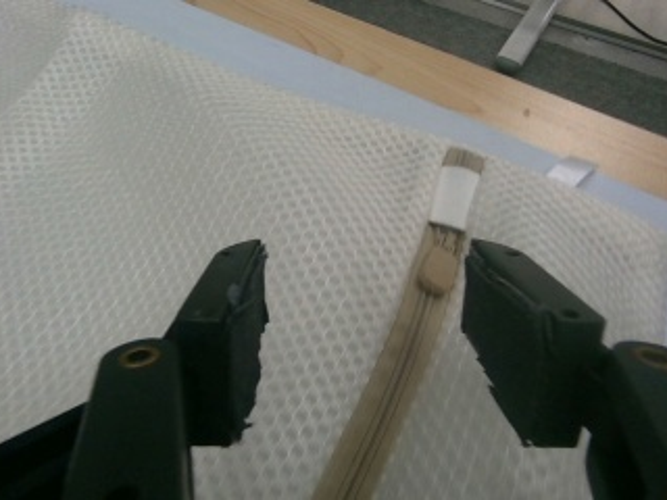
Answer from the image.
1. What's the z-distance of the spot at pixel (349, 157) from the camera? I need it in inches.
6.5 inches.
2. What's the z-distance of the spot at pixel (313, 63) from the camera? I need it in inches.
7.9 inches.
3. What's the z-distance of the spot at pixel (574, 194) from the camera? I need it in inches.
6.2 inches.
